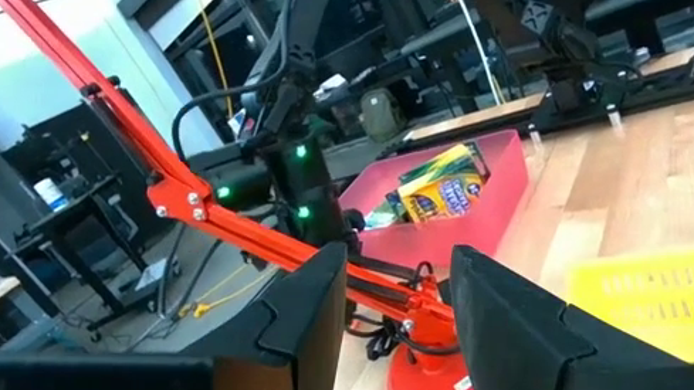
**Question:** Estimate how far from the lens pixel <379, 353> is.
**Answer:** Around 17.0 inches.

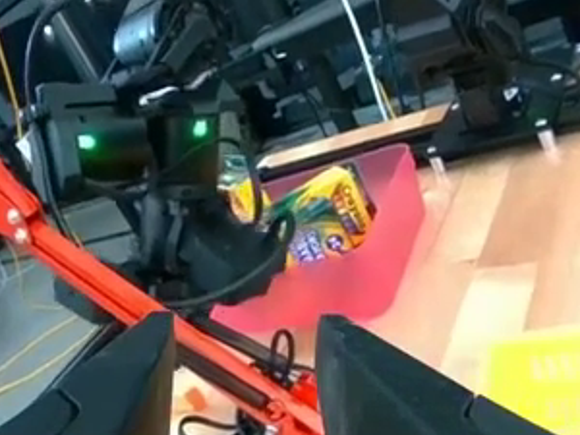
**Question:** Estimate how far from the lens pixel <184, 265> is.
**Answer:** Around 16.8 inches.

